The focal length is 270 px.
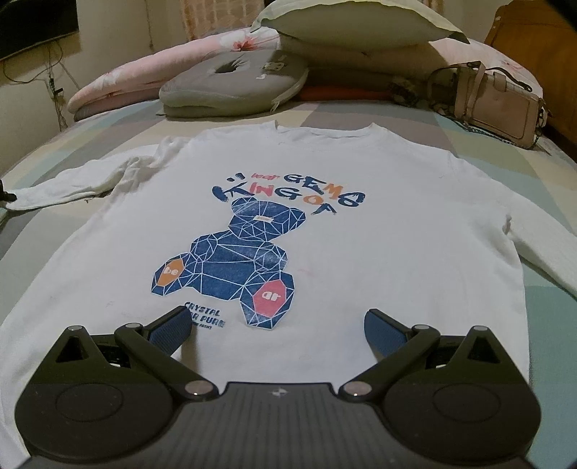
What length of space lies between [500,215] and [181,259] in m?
0.263

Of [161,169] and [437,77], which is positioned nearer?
[161,169]

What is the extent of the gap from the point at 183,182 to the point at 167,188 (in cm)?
2.0

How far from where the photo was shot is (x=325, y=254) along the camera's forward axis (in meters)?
0.184

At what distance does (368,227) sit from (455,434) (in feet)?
0.581

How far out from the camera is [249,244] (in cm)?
19.9

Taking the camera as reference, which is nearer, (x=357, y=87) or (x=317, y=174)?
(x=317, y=174)

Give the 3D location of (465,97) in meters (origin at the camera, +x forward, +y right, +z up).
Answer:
(0.397, 0.393, 0.316)

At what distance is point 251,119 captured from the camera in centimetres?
43.7

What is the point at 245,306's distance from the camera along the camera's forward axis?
15.9cm

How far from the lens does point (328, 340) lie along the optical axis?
0.451 ft

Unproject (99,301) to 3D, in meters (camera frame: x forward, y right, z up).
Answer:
(0.168, -0.135, -0.040)

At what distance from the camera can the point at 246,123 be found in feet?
1.396

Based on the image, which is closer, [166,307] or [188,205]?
[166,307]

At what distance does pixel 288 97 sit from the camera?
1.514 ft

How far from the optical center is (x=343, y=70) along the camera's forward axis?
21.60 inches

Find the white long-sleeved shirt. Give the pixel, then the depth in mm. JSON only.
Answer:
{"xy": [379, 245], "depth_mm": 185}

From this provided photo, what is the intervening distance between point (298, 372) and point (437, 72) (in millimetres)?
696
